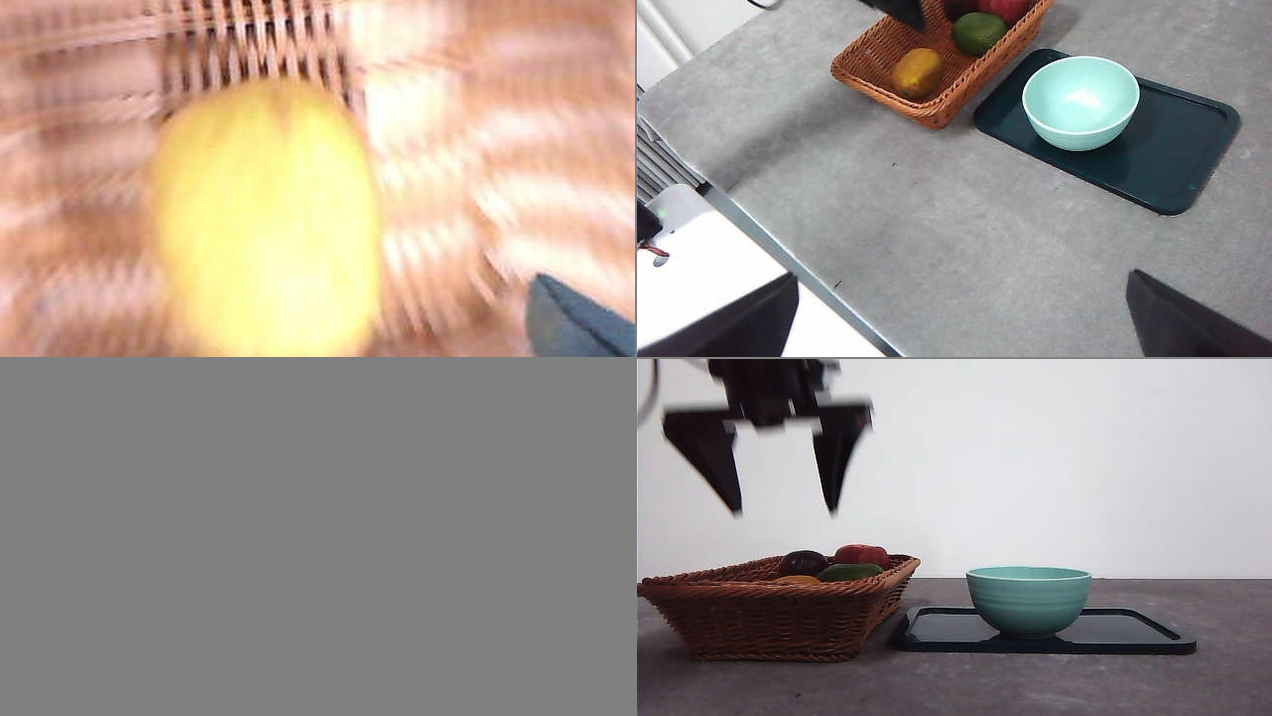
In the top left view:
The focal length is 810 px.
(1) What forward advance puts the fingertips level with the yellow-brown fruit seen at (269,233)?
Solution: Something like 0.059 meters.
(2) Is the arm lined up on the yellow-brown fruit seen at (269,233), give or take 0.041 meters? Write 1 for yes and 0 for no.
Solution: 1
